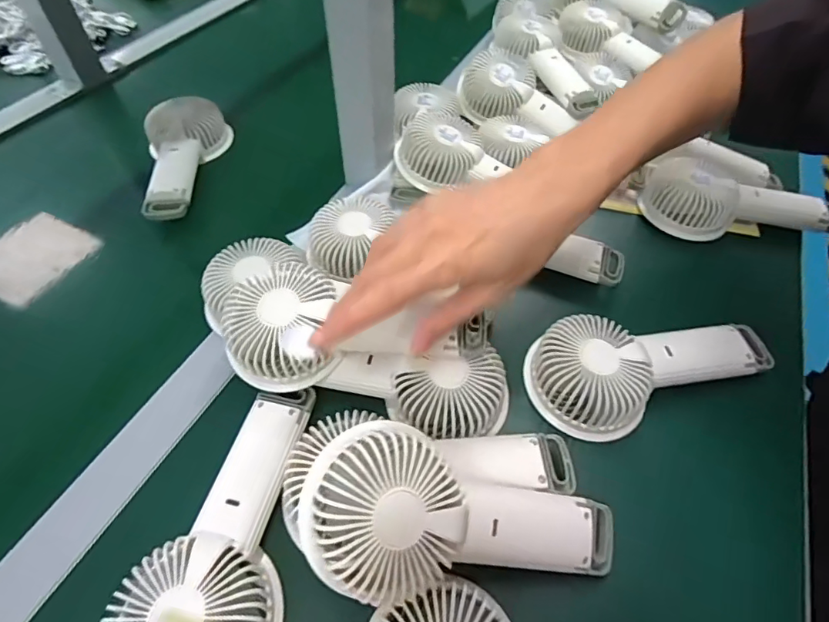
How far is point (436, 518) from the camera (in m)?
0.26
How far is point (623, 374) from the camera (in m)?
0.35
